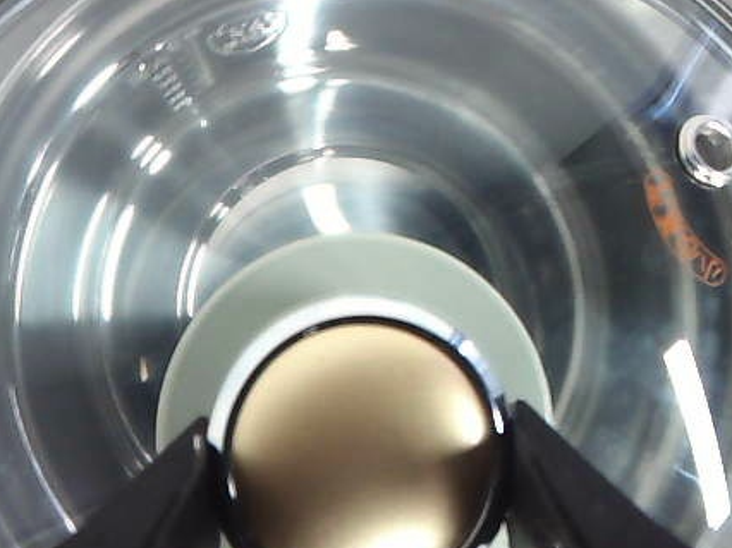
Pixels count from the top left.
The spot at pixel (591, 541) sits 8.5 cm from the camera.
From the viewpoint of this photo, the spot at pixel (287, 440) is 11.4 cm away.
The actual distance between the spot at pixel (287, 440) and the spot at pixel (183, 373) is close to 3.5 cm.
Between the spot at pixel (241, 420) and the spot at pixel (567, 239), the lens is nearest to the spot at pixel (241, 420).
